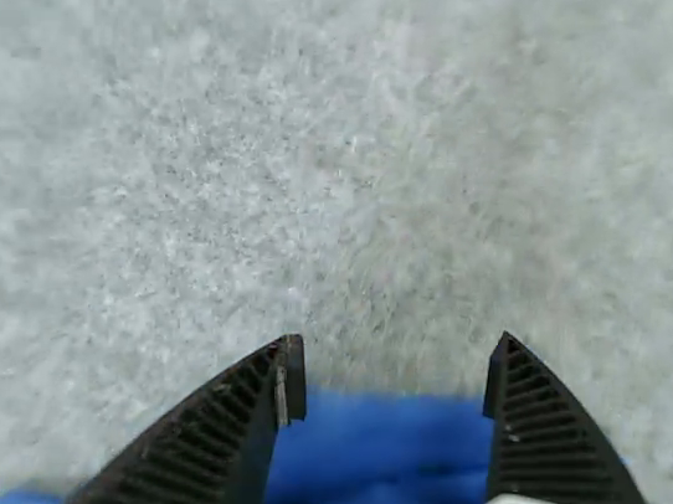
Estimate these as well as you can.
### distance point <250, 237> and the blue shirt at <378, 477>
0.072 m

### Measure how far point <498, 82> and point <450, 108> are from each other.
0.017 m

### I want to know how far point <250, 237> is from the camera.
0.152 m

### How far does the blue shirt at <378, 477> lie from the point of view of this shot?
0.150 m

